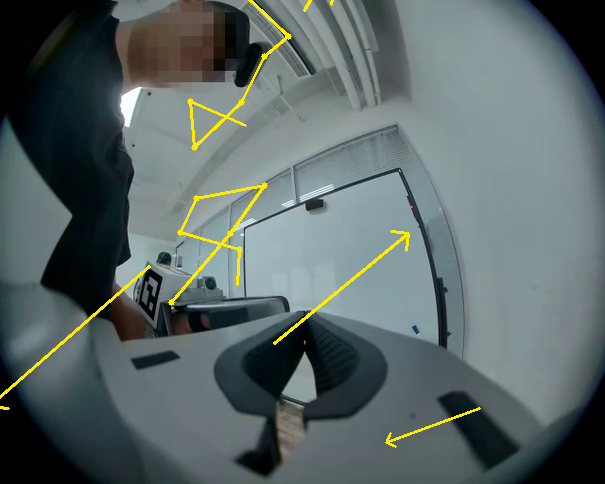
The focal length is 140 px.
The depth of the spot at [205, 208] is 252 cm.
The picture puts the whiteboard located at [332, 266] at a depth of 75 cm.
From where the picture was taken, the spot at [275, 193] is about 155 cm away.
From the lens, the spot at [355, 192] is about 75 cm away.
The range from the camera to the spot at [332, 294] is 73 cm.
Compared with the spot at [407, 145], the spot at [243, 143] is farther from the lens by 123 cm.
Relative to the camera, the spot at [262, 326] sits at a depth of 8 cm.
